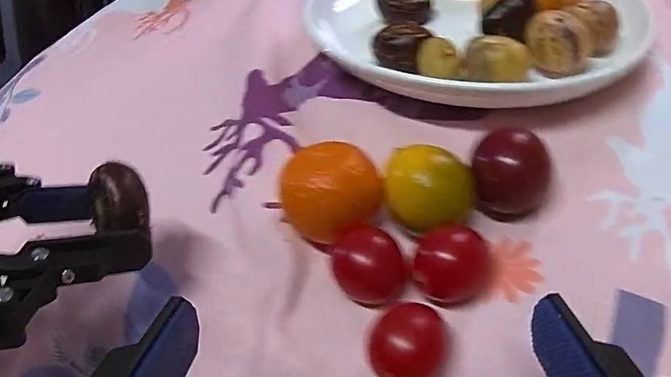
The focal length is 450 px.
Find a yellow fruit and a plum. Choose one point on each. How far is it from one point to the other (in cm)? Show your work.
Yellow fruit: pixel (429, 186), depth ≈ 17.9 cm
Plum: pixel (510, 170), depth ≈ 18.3 cm
Offset in the image plane ≈ 3.6 cm
Depth offset = 18.3 − 17.9 = 0.4 cm
Straight-line distance = √(offset in the image plane² + depth offset²) = √(3.6² + 0.4²) = 3.6 cm
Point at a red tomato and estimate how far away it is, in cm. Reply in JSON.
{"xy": [408, 346], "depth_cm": 14.2}
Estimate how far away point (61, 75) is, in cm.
38.5
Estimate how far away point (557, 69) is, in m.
0.244
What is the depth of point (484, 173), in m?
0.188
